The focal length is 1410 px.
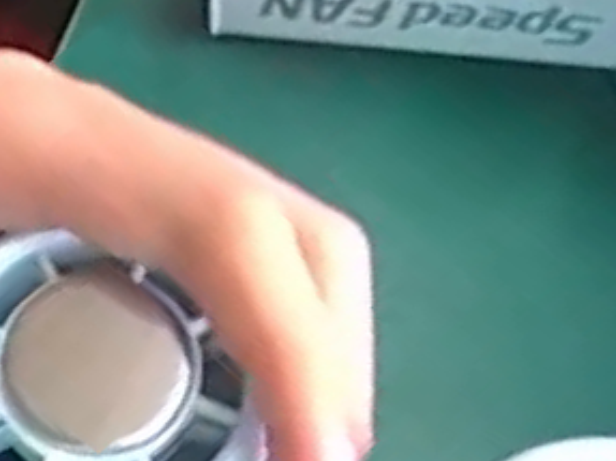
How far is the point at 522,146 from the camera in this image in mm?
363

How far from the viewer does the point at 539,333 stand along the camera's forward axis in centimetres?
38.1

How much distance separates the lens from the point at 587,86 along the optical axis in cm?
34.7

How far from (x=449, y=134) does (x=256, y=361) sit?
0.165 meters

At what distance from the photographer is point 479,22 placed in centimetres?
33.0

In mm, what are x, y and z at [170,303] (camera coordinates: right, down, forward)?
(-22, 12, 227)

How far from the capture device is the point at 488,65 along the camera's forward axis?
1.134 ft

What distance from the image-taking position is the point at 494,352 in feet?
1.262

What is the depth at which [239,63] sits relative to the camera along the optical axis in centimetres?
36.6

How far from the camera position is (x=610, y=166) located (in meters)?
0.360

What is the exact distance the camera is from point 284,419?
20.6cm

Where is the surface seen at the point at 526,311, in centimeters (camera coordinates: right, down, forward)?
(5.6, 2.1, 38.1)

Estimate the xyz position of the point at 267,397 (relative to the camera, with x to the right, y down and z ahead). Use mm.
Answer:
(-6, 25, 209)
